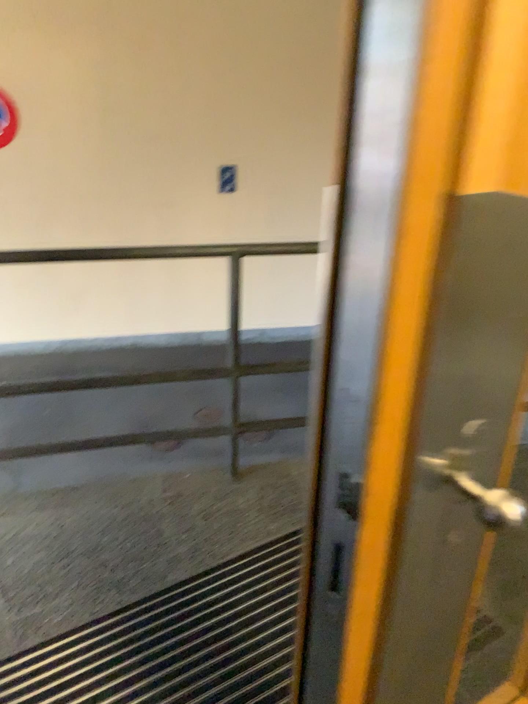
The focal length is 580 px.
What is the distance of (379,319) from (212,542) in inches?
64.2

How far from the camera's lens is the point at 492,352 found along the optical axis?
1.96ft

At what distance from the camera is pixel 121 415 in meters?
4.31

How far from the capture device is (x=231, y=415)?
86.7 inches

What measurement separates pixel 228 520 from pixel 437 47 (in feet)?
6.10

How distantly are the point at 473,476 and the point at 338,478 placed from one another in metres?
0.19

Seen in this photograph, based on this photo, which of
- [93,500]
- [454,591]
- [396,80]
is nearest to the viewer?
[396,80]

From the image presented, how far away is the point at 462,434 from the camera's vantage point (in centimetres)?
64

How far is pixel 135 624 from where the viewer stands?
65.3 inches

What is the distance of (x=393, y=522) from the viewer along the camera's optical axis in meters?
0.61

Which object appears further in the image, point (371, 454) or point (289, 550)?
point (289, 550)

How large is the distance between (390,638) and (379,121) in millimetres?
594

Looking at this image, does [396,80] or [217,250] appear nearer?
[396,80]

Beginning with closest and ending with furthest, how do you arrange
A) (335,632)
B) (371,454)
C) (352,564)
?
(371,454) → (352,564) → (335,632)

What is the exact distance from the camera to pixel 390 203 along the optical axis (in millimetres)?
464

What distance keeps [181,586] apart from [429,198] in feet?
5.30

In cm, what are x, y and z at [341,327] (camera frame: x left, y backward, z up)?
(-7, -54, 2)

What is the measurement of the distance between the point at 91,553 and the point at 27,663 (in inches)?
15.9

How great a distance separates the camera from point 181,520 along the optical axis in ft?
6.77

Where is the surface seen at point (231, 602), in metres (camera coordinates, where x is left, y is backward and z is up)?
(0.10, -1.73, -0.77)

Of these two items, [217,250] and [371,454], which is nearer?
[371,454]

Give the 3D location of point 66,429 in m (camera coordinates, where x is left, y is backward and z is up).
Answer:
(1.42, -4.20, -0.61)

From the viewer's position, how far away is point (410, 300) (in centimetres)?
51
